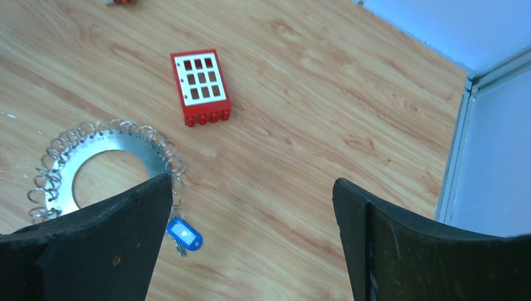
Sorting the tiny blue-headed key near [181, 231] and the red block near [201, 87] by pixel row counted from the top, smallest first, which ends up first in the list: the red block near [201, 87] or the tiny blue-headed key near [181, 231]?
The red block

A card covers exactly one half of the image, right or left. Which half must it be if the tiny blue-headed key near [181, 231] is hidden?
Left

